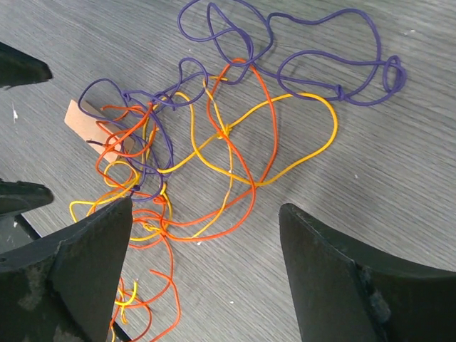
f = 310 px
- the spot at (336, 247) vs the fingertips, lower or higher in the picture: lower
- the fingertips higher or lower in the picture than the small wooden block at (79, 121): lower
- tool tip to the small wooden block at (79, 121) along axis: 0.127 m
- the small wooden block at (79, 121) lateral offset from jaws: 0.115 m to the left
